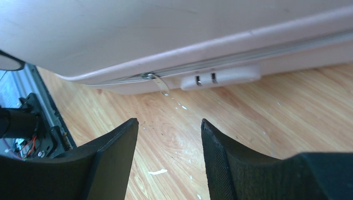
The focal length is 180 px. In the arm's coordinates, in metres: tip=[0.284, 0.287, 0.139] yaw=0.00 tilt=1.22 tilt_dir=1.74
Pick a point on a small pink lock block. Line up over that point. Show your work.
Small pink lock block: pixel (220, 77)
Going straight down, the gripper lands at: (206, 137)
Offset right in the image ≈ 0.042 m
Offset up in the image ≈ 0.045 m
Image right, in the arm's axes = (cos(yaw), sin(yaw)) = (cos(0.00), sin(0.00)) = (1.000, 0.000)
Image up, in the arm's axes = (-sin(yaw), cos(yaw)) = (0.000, 1.000)
Move = offset right × image right + offset up × image up = 0.042 × (1.000, 0.000) + 0.045 × (0.000, 1.000) = (0.042, 0.045) m
Goal = tip + move = (0.284, 0.287) + (0.042, 0.045) = (0.326, 0.332) m
Distance to move = √(0.042² + 0.045²) = 0.062 m
Lined up to begin with (within 0.02 m)? 0.062 ≥ 0.02, so no
